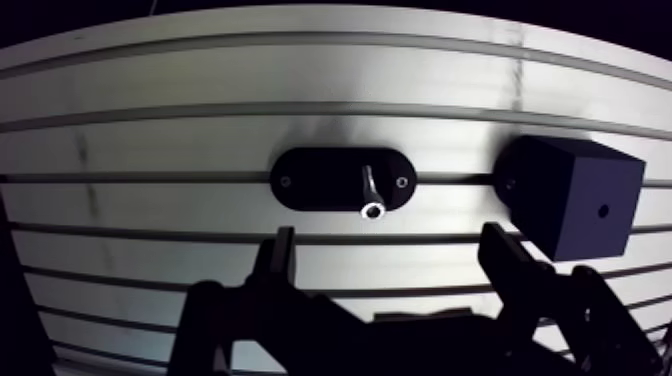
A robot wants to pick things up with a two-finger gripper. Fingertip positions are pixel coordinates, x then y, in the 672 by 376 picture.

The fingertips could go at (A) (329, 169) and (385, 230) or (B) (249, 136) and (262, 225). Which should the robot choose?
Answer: A

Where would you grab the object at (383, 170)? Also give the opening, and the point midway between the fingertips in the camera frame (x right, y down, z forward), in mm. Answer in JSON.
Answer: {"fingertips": [[368, 233], [373, 143]], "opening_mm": 64, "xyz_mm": [33, -1, 255]}

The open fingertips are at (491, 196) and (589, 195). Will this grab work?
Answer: No

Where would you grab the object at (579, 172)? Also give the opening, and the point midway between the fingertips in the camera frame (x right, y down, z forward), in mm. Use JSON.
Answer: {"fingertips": [[543, 250], [567, 137]], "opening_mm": 87, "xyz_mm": [170, 3, 239]}

